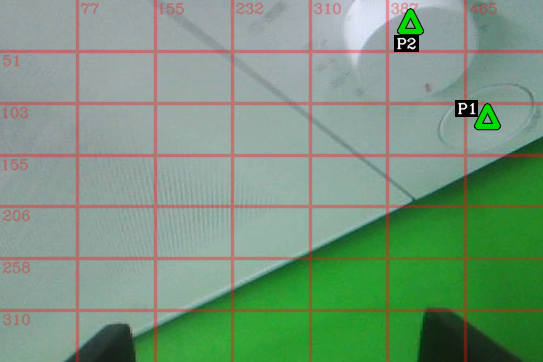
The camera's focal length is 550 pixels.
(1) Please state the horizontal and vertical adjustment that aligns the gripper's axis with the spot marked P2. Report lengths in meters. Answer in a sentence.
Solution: The lateral and vertical move bringing the gripper in line with the spot marked P2 is 0.041 m right and 0.068 m up.
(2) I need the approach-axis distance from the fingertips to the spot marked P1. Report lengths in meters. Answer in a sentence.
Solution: Along where the gripper points, the separation between its tips and the spot marked P1 is 0.095 m.
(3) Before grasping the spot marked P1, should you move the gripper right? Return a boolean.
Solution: true
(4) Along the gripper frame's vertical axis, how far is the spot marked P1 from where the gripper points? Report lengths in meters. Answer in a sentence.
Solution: The vertical component of the spot marked P1's offset from the gripper axis, in the wrist image, is 0.034 m up.
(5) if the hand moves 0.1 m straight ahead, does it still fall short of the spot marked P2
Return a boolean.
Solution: false
